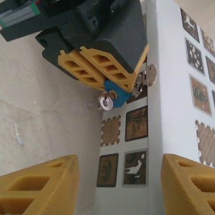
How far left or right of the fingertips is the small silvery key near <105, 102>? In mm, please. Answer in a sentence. Compared with the fingertips, the small silvery key near <105, 102> sits off to the side by 12 mm left.
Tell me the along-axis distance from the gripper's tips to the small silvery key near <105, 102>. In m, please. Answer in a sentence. The forward offset of the small silvery key near <105, 102> from the gripper's fingertips along the gripper's pointing direction is 0.070 m.
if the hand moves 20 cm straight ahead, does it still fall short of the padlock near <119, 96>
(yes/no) no
